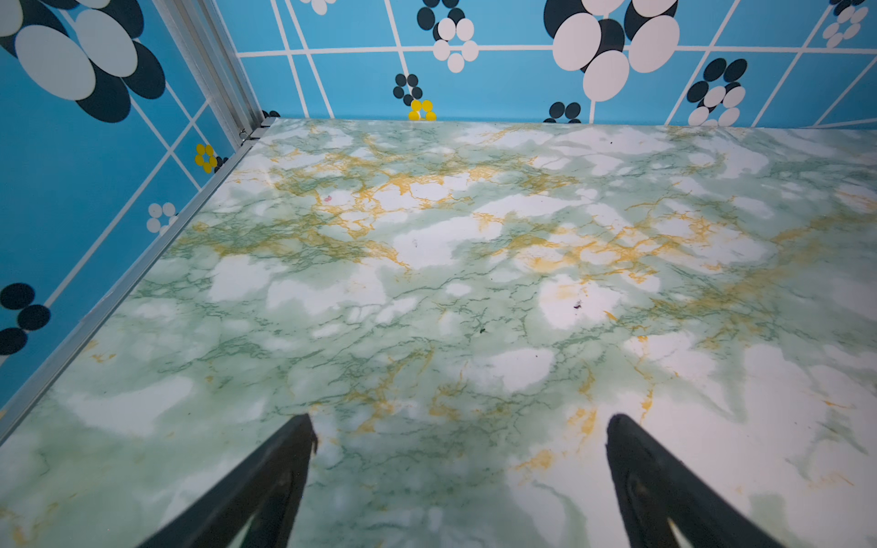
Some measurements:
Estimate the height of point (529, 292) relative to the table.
0.0 cm

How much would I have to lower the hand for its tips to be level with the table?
7.6 cm

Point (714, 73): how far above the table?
4.3 cm

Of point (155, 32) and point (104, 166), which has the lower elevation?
point (104, 166)

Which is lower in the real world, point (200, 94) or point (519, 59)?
point (200, 94)

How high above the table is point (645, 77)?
3.7 cm

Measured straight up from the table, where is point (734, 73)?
4.3 cm

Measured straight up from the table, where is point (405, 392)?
0.0 cm

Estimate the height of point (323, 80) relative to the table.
2.7 cm

